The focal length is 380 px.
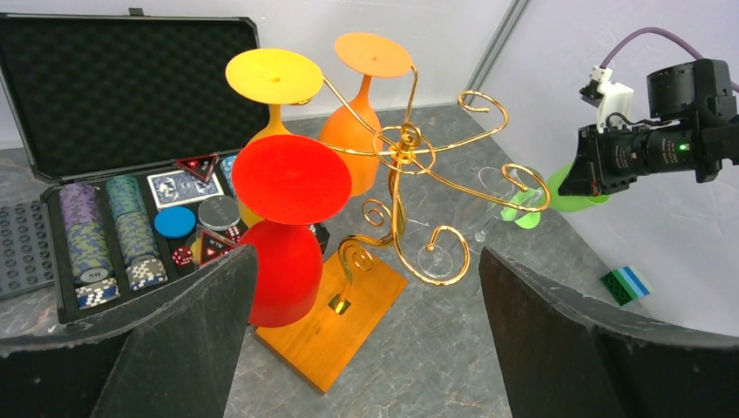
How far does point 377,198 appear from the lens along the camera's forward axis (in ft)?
2.38

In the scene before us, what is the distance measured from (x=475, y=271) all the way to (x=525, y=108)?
18.90 inches

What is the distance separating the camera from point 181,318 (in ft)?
0.29

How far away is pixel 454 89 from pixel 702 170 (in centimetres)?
68.4

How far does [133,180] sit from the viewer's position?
20.63 inches

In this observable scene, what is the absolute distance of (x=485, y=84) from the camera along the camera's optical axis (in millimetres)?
1012

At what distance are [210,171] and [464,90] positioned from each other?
74.1 cm

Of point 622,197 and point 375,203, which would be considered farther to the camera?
point 622,197

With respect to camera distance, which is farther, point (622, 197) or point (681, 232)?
point (622, 197)

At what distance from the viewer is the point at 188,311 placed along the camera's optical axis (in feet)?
0.30

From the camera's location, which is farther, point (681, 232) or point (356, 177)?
point (681, 232)

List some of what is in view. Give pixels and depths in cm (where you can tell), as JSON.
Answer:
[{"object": "red glass", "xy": [280, 270]}, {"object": "small green-blue brick", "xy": [627, 283], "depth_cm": 72.8}]

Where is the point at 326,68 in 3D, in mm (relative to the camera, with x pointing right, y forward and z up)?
(-102, 775, 293)

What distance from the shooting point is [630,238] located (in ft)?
2.57

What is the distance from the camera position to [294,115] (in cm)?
80.6

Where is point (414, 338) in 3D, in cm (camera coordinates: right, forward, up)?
(5.8, 56.2, -19.2)

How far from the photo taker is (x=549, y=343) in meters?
0.09

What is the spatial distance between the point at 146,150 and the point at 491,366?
24.04 inches
